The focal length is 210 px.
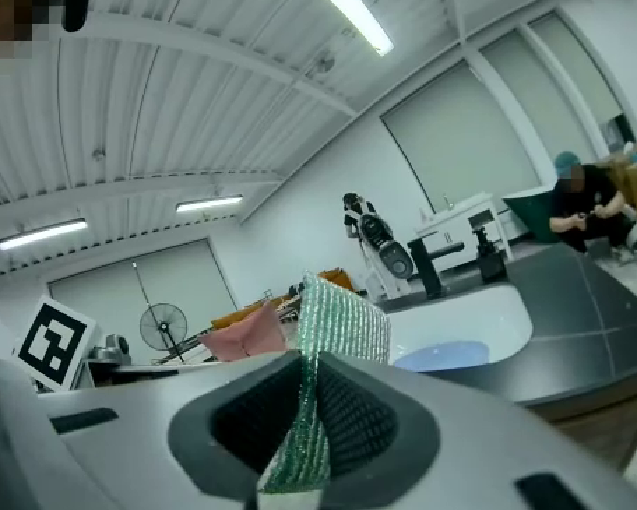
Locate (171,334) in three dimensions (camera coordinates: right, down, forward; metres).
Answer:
(-2.467, 1.365, 2.969)

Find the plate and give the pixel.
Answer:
(447, 355)

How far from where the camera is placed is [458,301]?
0.522 metres

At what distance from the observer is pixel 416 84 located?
2.425m

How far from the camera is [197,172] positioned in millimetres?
2698

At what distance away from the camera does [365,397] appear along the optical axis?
7.6cm

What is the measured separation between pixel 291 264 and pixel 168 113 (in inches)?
143.12

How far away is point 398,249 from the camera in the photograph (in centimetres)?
224.8

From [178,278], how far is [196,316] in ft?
2.950

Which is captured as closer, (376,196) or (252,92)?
(252,92)

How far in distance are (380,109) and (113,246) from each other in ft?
17.585

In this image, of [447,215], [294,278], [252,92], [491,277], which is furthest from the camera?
[294,278]

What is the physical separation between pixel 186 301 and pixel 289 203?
303.3 cm

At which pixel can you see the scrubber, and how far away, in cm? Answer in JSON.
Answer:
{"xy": [342, 320], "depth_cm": 12.1}

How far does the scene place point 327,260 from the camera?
161.41 inches

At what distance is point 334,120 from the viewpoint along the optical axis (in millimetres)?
3058

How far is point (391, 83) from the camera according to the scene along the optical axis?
93.70 inches

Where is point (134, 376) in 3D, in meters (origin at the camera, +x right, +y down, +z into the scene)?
(-0.147, 0.100, 0.122)

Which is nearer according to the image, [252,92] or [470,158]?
[252,92]
